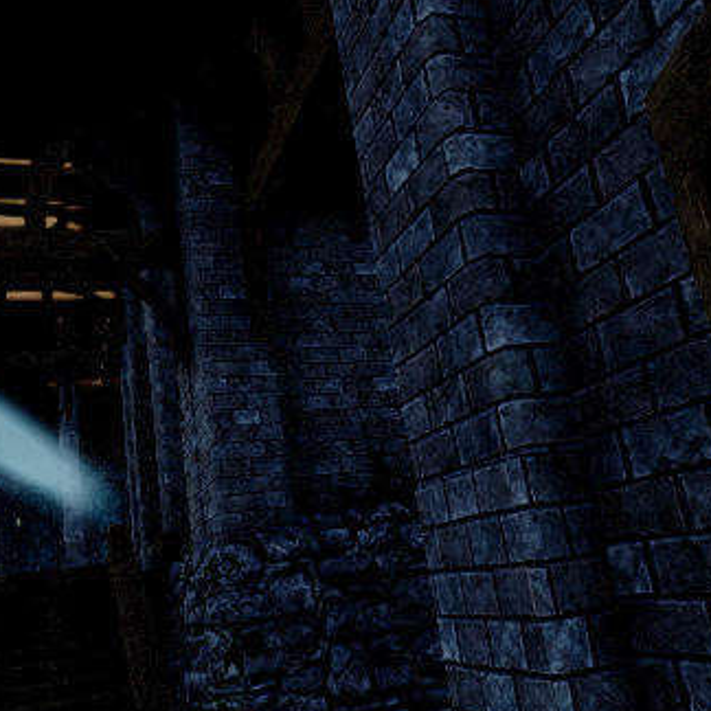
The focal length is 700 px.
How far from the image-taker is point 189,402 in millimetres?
8526

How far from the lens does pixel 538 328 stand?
2731 mm

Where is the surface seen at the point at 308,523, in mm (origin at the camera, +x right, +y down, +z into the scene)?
(-535, 1849, 7580)

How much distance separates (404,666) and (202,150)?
6.33 m

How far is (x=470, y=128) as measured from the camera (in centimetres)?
294

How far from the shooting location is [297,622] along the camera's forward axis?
687cm

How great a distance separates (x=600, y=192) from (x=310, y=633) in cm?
560

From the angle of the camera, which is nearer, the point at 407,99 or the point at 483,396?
the point at 483,396

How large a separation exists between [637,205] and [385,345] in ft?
21.6

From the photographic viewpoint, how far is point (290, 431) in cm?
810

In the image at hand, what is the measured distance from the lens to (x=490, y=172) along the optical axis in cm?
290

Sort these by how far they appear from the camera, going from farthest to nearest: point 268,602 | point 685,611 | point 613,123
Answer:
1. point 268,602
2. point 613,123
3. point 685,611

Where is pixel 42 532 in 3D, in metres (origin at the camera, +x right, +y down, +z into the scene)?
(-13.23, 7.49, 28.37)

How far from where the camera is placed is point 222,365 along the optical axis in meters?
7.75

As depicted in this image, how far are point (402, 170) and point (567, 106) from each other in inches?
31.6

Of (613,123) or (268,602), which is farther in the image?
(268,602)

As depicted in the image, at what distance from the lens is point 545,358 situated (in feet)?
8.84

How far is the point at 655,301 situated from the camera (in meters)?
2.34

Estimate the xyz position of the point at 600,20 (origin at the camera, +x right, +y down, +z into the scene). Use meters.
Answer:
(0.83, -1.14, 2.54)

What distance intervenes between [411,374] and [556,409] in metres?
0.77

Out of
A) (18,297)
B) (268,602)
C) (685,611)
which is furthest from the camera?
(18,297)

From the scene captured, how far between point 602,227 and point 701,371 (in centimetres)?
64

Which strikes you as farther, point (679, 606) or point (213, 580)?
point (213, 580)
